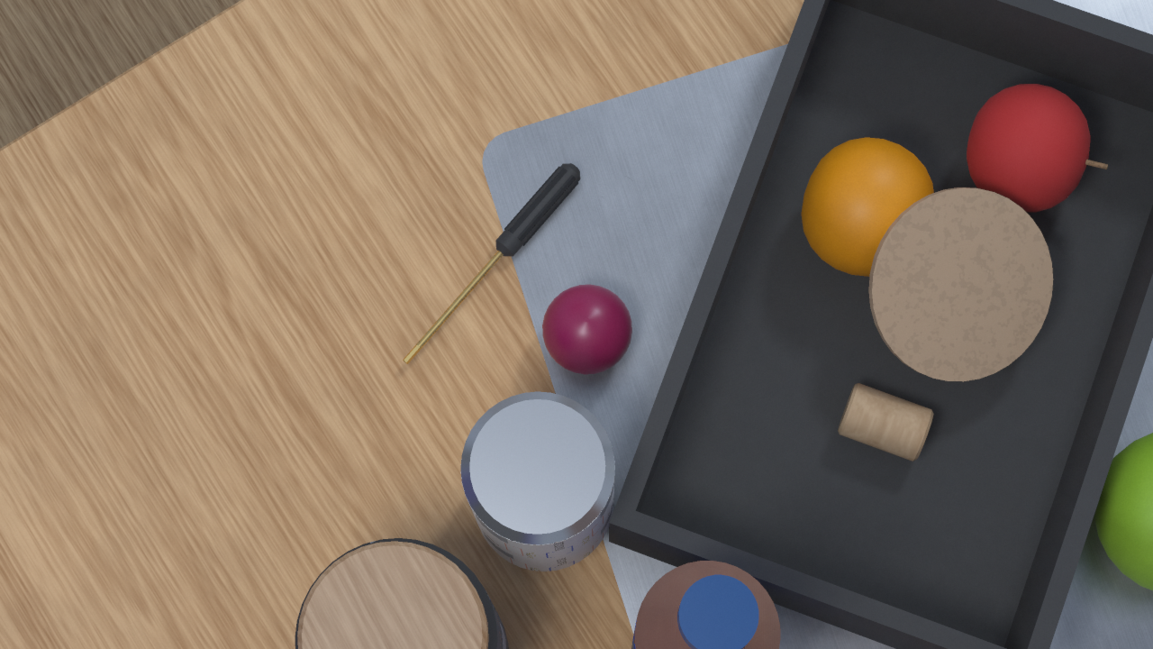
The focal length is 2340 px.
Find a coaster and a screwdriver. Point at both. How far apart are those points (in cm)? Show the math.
Coaster: pixel (960, 284), depth ≈ 108.6 cm
Screwdriver: pixel (515, 234), depth ≈ 113.2 cm
Gap across the image ≈ 20.9 cm
Depth gap = 113.2 − 108.6 = 4.6 cm
Straight-line distance = √(gap across the image² + depth gap²) = √(20.9² + 4.6²) = 21.4 cm
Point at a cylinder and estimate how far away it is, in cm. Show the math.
Location: (885, 422)
Edge pixels: (846, 407), (926, 437)
Size in the image = √((926 − 846)² + (437 − 407)²) = 85 px
Real size ≈ 4.0 cm
Depth = focal length × real size / size in the image = 2340 × 4.0 / 85 = 110.1 cm
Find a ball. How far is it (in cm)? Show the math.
Location: (587, 329)
Edge pixels: (542, 329), (631, 329)
Size in the image = 631 − 542 = 89 px
Real size ≈ 4.2 cm
Depth = focal length × real size / size in the image = 2340 × 4.2 / 89 = 110.4 cm
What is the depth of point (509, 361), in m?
1.13
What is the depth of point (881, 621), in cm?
102.9
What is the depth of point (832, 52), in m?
1.16
